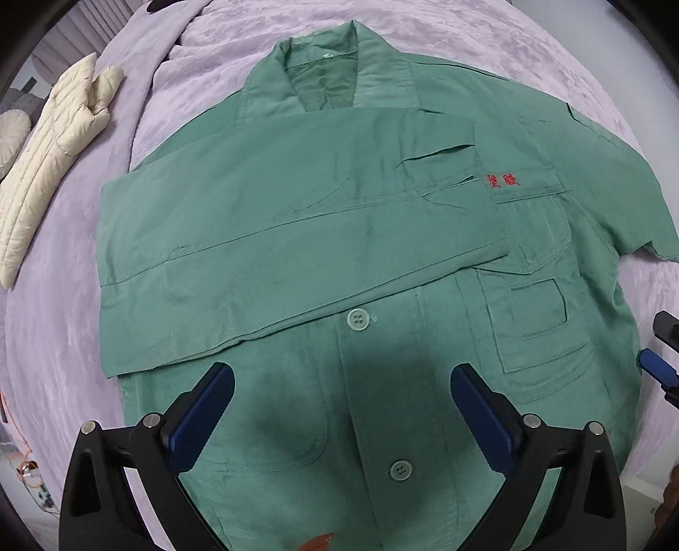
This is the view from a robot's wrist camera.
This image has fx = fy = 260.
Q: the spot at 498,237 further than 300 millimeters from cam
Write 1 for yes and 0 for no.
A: 0
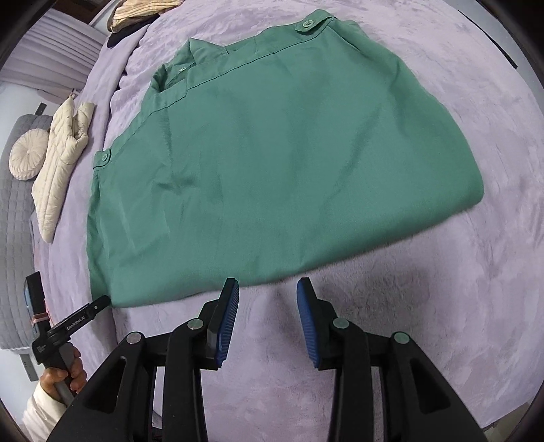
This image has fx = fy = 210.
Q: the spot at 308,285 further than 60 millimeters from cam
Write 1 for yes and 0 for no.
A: 1
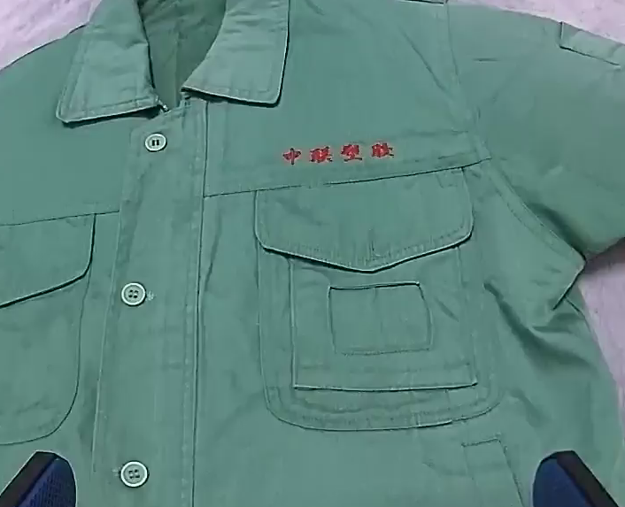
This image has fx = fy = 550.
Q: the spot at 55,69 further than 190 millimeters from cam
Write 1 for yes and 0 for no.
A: 1
